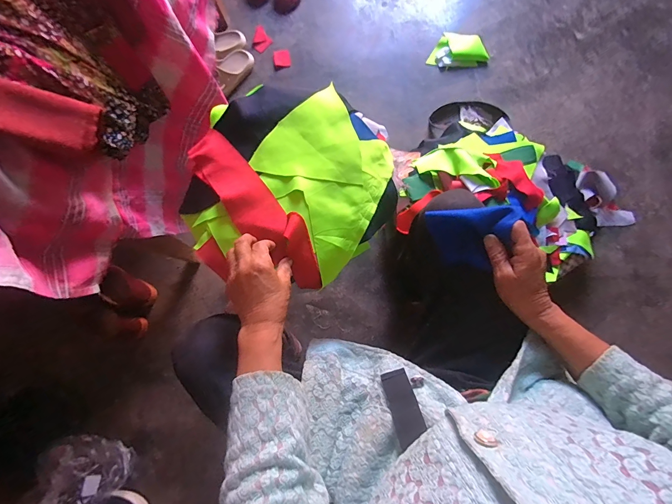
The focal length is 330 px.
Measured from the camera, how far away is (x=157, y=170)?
70.0cm

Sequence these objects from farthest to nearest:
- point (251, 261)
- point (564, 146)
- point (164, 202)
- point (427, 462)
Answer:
point (564, 146), point (164, 202), point (251, 261), point (427, 462)

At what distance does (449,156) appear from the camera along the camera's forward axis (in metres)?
0.837

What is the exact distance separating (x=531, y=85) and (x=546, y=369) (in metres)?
0.989

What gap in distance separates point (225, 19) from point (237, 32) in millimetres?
51

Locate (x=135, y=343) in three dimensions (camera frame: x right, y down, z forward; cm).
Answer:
(-53.0, 24.2, 88.2)

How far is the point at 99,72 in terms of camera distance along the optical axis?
528 mm

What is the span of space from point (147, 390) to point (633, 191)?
1.461 m

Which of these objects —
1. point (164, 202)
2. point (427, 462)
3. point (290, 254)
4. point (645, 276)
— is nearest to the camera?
point (427, 462)

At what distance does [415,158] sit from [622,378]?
66.6 cm

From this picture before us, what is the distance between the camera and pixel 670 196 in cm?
98.1

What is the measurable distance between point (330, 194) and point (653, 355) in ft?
3.328

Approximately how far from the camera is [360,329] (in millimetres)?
888

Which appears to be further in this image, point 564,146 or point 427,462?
point 564,146

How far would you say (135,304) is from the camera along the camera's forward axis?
880 millimetres

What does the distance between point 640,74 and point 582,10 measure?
0.301 metres

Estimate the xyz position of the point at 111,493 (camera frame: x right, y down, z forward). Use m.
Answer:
(-0.498, 0.535, 0.741)

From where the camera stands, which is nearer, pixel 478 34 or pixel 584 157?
pixel 584 157

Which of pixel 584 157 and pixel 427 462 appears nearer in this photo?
pixel 427 462

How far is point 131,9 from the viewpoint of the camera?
0.534m

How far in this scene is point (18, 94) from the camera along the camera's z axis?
413 millimetres

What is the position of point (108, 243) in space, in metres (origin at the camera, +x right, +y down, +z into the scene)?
(-0.398, -0.014, 0.584)

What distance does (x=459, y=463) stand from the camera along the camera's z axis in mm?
262
